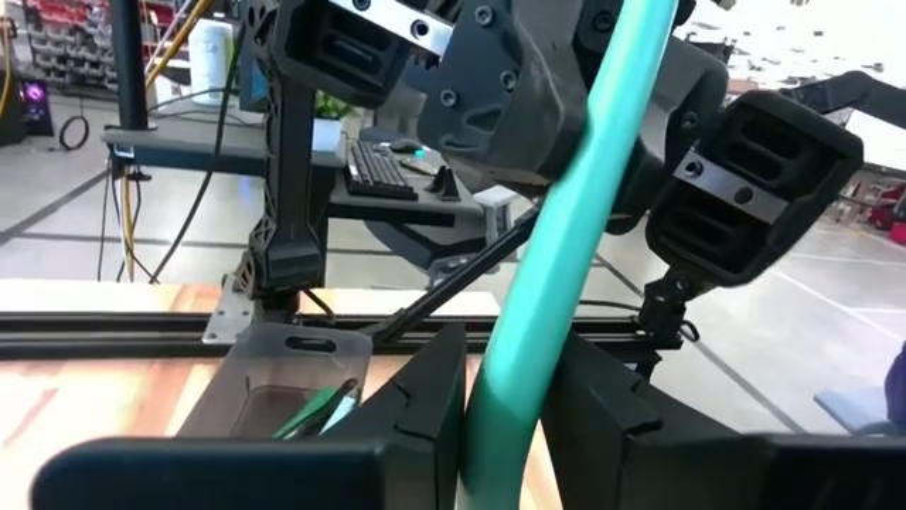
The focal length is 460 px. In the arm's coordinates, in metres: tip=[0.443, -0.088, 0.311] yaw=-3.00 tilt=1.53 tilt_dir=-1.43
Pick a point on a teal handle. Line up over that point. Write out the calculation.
Teal handle: pixel (558, 213)
Spot straight below the gripper: (499, 339)
Offset right in the picture ≈ 0.003 m
Offset up in the picture ≈ -0.015 m, after correcting for the viewing angle (in raw pixels, the point is above the landing spot)
Picture right, in the arm's axes = (cos(yaw), sin(yaw)) = (cos(-3.00), sin(-3.00)) = (-0.990, -0.141)
Picture up, in the arm's axes = (-sin(yaw), cos(yaw)) = (0.141, -0.990)
Move = offset right · picture right + offset up · picture up = 0.003 · (-0.990, -0.141) + (-0.015) · (0.141, -0.990) = (-0.005, 0.014) m
New position = tip + move = (0.443, -0.088) + (-0.005, 0.014) = (0.438, -0.074) m
Distance to move = √((-0.005)² + 0.014²) = 0.015 m
Lined up before moving (within 0.02 m)? 0.015 < 0.02, so yes
